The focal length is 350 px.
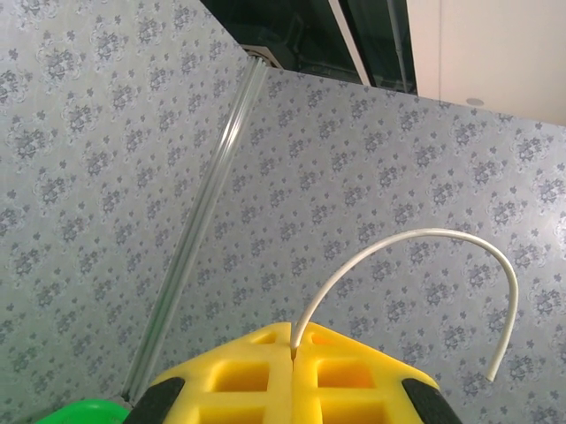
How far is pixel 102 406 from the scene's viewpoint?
2.247ft

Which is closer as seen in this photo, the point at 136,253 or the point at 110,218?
the point at 110,218

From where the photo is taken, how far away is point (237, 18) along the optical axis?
381.3 centimetres

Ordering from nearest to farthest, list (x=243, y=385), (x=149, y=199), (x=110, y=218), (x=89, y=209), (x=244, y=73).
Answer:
(x=243, y=385) → (x=89, y=209) → (x=110, y=218) → (x=149, y=199) → (x=244, y=73)

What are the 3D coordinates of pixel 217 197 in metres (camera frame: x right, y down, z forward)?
(-0.182, -0.040, 0.915)

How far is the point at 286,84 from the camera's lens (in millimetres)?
876

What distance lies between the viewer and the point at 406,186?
0.736 m

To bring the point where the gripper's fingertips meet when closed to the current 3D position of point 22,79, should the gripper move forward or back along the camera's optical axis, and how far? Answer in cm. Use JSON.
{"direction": "forward", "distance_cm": 39.5}

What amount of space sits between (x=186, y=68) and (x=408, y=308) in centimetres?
68.2

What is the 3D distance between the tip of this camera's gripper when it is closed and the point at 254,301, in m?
0.773

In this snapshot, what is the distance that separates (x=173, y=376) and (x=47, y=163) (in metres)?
0.624

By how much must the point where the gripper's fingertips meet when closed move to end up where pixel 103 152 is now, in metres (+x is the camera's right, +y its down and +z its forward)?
(-0.340, -0.146, 0.541)

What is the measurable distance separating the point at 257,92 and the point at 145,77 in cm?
32.0

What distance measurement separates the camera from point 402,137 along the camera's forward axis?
2.457 feet

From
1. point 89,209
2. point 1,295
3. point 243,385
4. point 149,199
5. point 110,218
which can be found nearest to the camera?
point 243,385

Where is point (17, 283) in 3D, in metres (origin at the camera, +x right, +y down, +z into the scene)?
(-0.455, 0.121, 0.578)

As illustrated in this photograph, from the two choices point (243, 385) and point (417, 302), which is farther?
point (417, 302)

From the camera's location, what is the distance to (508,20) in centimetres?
201.9

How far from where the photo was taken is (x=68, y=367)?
0.730m

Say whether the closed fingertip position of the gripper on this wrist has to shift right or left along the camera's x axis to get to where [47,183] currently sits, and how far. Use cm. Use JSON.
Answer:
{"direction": "left", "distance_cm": 39.7}

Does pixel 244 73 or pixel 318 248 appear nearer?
pixel 318 248

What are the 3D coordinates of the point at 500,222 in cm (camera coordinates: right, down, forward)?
(41.0, 1.8, 66.0)

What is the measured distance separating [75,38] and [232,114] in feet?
1.348

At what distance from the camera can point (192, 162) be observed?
2.783 ft

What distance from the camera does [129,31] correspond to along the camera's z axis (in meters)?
0.598

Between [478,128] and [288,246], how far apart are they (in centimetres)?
47.2

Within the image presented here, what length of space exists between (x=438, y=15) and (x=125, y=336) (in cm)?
241.2
